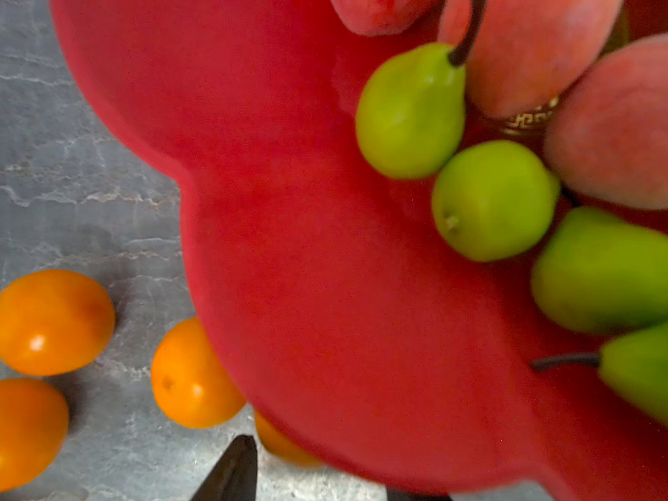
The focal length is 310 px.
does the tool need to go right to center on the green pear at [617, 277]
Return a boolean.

true

